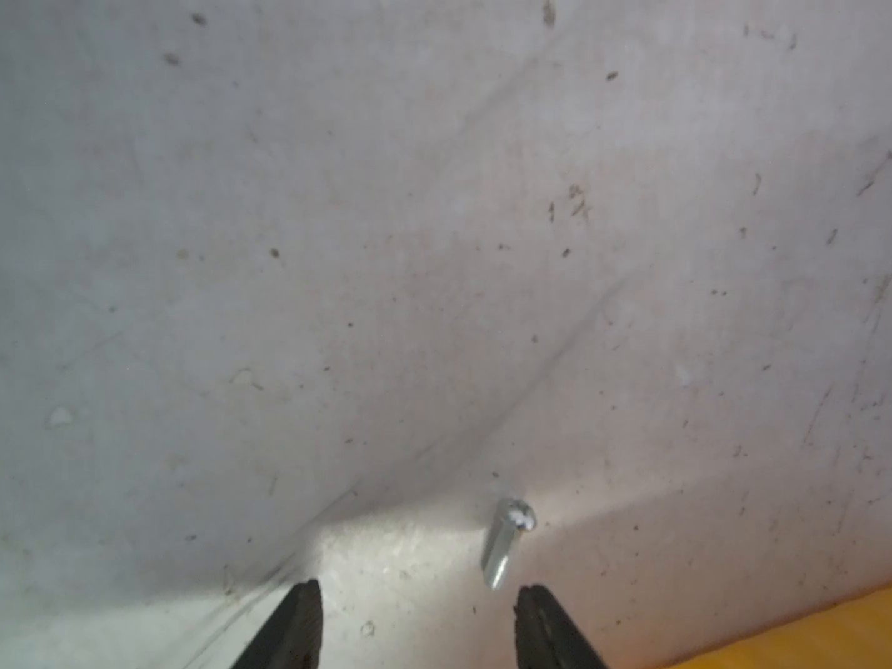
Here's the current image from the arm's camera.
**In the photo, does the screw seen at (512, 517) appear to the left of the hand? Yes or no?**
No

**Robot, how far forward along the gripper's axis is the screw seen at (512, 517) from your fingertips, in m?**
0.018 metres

